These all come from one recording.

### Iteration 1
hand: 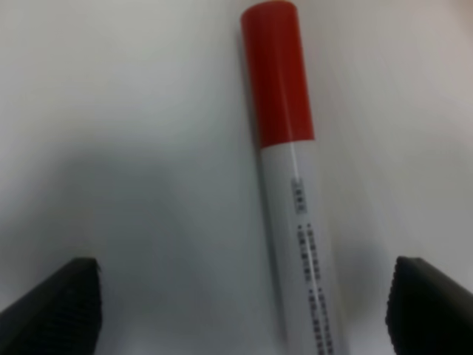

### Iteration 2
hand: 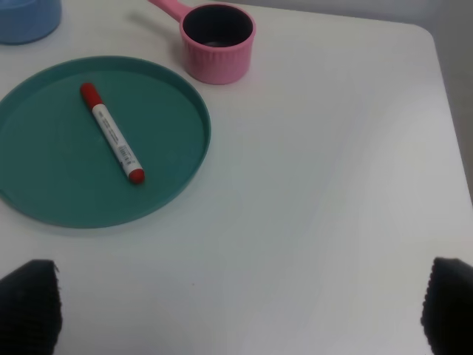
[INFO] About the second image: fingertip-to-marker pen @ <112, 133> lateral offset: left 123 mm
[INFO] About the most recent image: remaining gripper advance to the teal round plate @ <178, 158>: 351 mm
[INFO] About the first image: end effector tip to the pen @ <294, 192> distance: 29 mm
